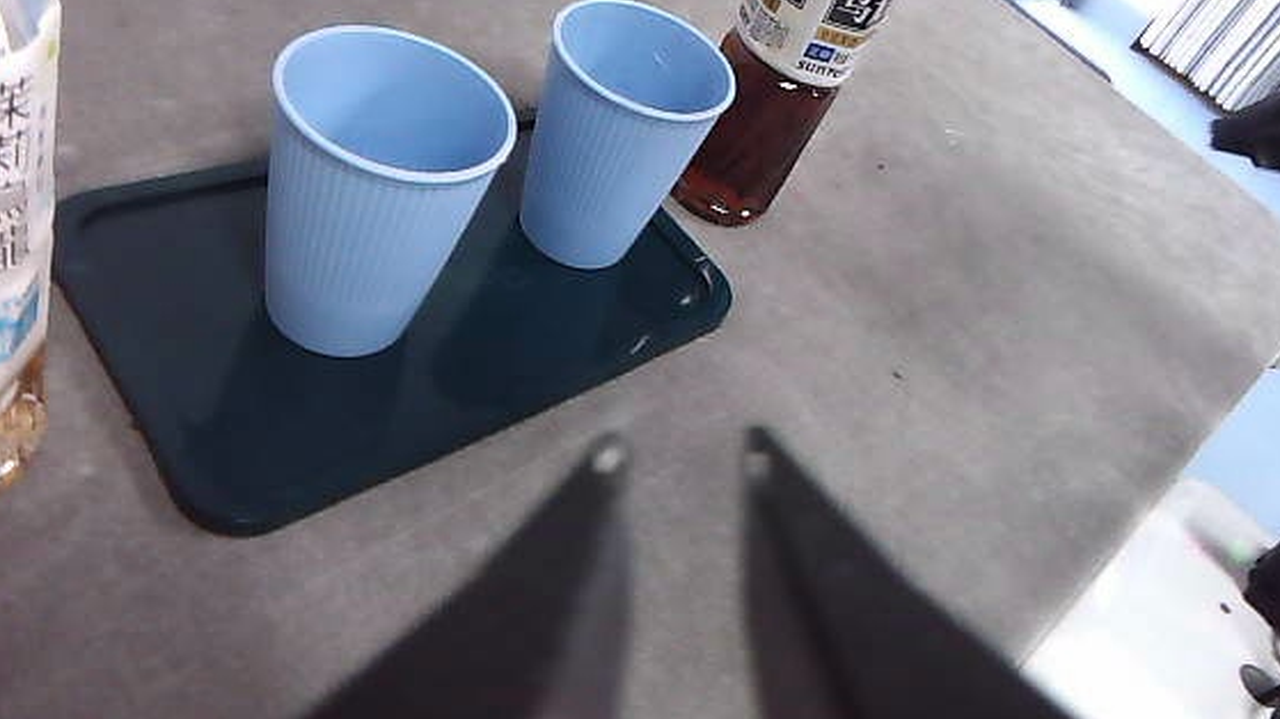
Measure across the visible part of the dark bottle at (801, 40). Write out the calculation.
Actual span ~ 6.1 cm
Edge pixels: (741, 7), (851, 68)
Apparent span = sqrt((851 - 741)**2 + (68 - 7)**2) = 126 px
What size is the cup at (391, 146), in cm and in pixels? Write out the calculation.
Actual span ~ 12.3 cm
Edge pixels: (382, 346), (397, 31)
Apparent span = sqrt((397 - 382)**2 + (346 - 31)**2) = 315 px
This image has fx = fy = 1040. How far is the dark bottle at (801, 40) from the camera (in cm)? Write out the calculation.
Depth = focal length * actual span / apparent span = 1040 * 6.1 / 126 = 50.3 cm
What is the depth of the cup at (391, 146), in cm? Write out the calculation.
Depth = focal length * actual span / apparent span = 1040 * 12.3 / 315 = 40.6 cm
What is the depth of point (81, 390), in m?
0.363
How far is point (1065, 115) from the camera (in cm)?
86.2
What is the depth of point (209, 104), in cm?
48.6
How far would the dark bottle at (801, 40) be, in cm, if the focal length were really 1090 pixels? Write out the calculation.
Depth = focal length * actual span / apparent span = 1090 * 6.1 / 126 = 52.8 cm
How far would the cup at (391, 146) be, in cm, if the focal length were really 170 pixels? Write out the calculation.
Depth = focal length * actual span / apparent span = 170 * 12.3 / 315 = 6.6 cm
